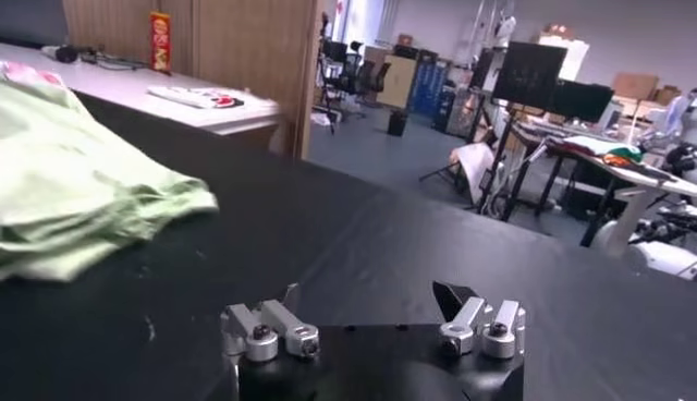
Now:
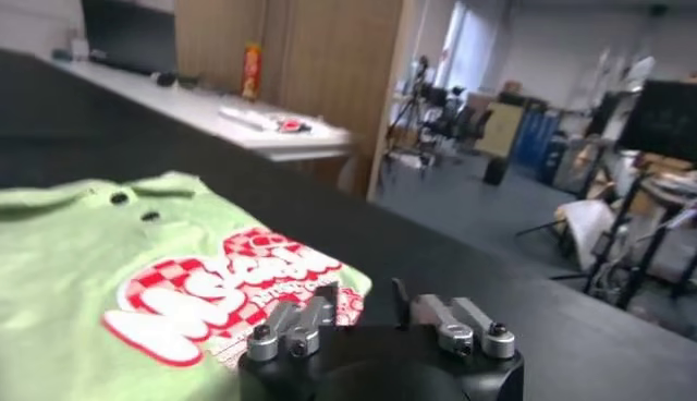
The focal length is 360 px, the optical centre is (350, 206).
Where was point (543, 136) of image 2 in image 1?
[435, 86]
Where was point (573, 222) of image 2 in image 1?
[464, 163]
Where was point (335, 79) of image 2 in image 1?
[250, 48]
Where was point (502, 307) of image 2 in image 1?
[427, 225]
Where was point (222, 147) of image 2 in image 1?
[182, 130]
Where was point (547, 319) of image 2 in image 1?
[452, 228]
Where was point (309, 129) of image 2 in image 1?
[242, 103]
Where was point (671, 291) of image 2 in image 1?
[534, 210]
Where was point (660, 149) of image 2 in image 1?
[521, 100]
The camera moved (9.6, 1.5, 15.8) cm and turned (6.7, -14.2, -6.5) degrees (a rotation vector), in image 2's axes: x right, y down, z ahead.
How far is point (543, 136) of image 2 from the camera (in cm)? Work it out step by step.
Match in image 1: (435, 86)
Lens distortion: small
With the camera's turn undone = (435, 86) rotated by (-6.7, 14.2, 6.5) degrees = (545, 138)
Shift in x = 545 − 543 = 2 px, too small to triangulate
Estimated depth ≈ 681.0 cm
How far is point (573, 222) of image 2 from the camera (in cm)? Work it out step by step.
Match in image 1: (464, 163)
Lens distortion: small
With the camera's turn undone = (464, 163) rotated by (-6.7, 14.2, 6.5) degrees = (574, 223)
Shift in x = 574 − 573 = 1 px, too small to triangulate
Estimated depth ≈ 262.8 cm
